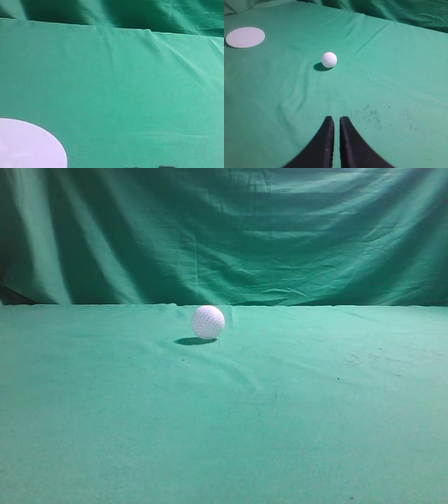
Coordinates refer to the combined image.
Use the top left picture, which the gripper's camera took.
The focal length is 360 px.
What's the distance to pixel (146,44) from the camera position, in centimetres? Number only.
66.4

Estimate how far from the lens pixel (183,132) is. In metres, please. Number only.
0.432

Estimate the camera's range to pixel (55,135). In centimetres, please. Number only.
39.8

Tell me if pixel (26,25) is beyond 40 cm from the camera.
Yep.

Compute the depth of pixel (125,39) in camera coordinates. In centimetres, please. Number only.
67.3

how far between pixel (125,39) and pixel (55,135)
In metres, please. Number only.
0.320

